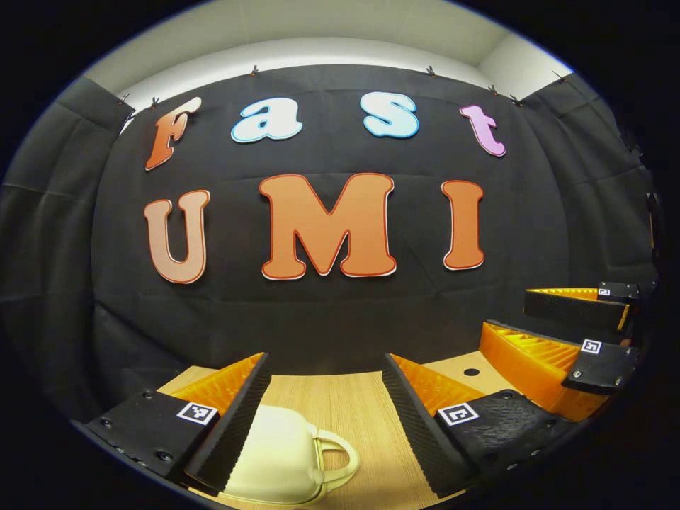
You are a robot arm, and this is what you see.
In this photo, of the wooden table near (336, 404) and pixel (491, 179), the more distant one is pixel (491, 179).
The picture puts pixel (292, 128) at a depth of 595 millimeters.
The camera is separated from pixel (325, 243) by 615 millimeters.
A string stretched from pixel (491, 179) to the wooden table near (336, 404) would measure 976 millimeters.
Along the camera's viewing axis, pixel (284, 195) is 601 millimeters out.
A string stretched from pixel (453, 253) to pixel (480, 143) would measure 499 millimeters.
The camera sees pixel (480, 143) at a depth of 628 millimeters.
